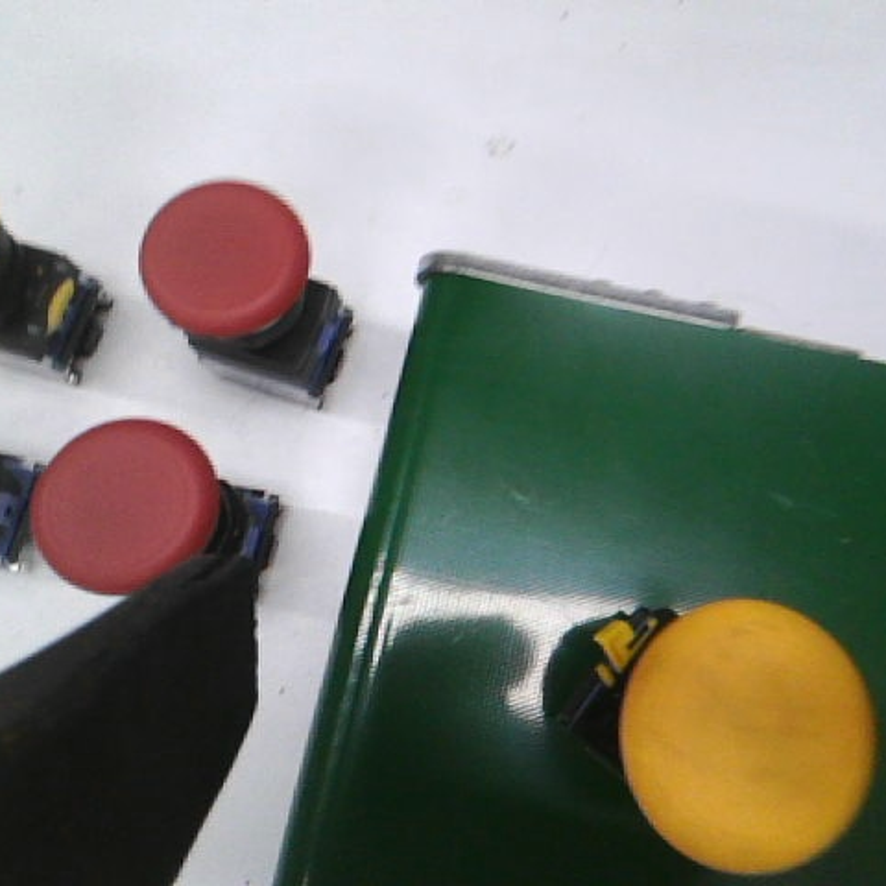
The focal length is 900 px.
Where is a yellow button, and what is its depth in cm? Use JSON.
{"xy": [748, 737], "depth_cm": 12.9}
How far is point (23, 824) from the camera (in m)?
0.068
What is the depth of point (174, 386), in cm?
27.8
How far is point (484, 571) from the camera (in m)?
0.207
